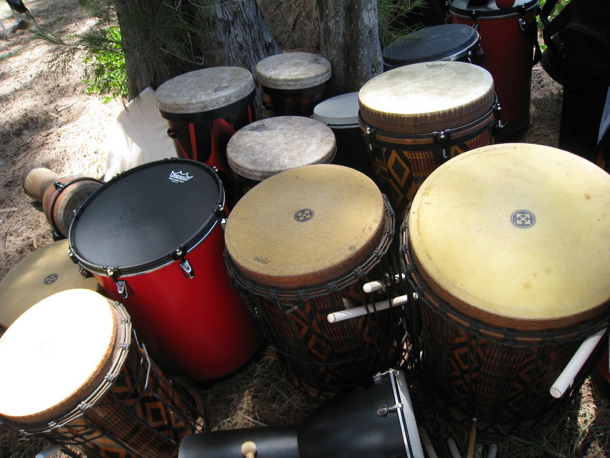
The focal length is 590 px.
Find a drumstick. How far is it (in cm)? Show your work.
Pixel: (364, 309)
Opposite edges: (326, 319), (408, 298)
Size in pixels = √((408 − 326)² + (319 − 298)²) = 85 px
True size ≈ 17.5 cm
Depth = focal length × true size ÷ size in pixels = 590 × 17.5 ÷ 85 = 121.5 cm
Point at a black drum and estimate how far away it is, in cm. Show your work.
Pixel: (435, 46)
Opposite edges: (383, 53), (479, 40)
Size in pixels = √((479 − 383)² + (53 − 40)²) = 97 px
True size ≈ 30.6 cm
Depth = focal length × true size ÷ size in pixels = 590 × 30.6 ÷ 97 = 186.1 cm
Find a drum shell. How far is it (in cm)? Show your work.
Pixel: (192, 313)
Opposite edges: (93, 272), (246, 360)
Size in pixels = √((246 − 93)² + (360 − 272)²) = 177 px
True size ≈ 44.7 cm
Depth = focal length × true size ÷ size in pixels = 590 × 44.7 ÷ 177 = 149.0 cm
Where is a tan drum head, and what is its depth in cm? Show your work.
Pixel: (305, 225)
Opposite edges: (227, 250), (382, 202)
Size in pixels = √((382 − 227)² + (250 − 202)²) = 162 px
True size ≈ 35.1 cm
Depth = focal length × true size ÷ size in pixels = 590 × 35.1 ÷ 162 = 127.8 cm
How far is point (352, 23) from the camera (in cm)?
189.1
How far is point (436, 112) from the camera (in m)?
1.386
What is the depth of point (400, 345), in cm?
152.9
